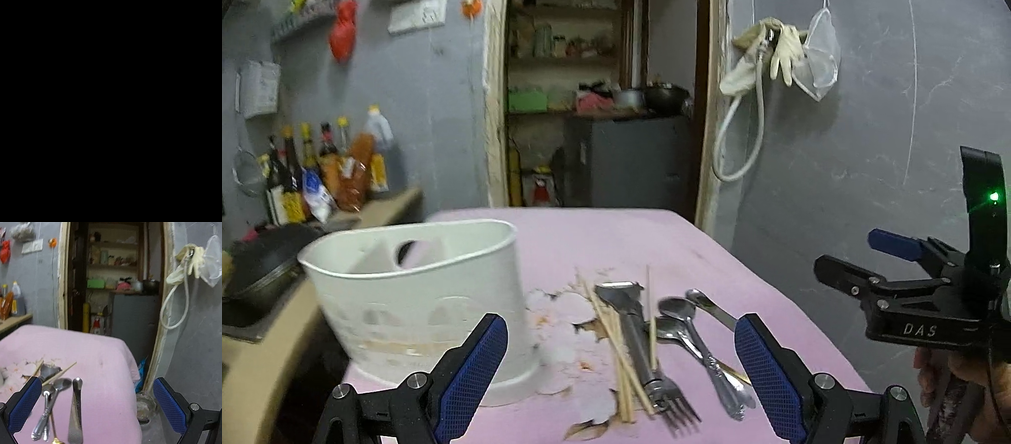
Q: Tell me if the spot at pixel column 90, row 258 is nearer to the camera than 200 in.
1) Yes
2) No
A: 1
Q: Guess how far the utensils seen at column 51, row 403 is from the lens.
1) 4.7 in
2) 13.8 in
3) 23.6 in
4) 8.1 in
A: 4
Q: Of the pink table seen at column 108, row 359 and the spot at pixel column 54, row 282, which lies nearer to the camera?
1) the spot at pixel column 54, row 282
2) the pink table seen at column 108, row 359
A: 2
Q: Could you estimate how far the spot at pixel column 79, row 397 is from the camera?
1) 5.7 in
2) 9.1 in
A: 2
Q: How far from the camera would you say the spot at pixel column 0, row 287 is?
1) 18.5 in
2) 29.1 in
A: 2
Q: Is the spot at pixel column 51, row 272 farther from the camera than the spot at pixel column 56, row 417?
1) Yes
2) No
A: 1
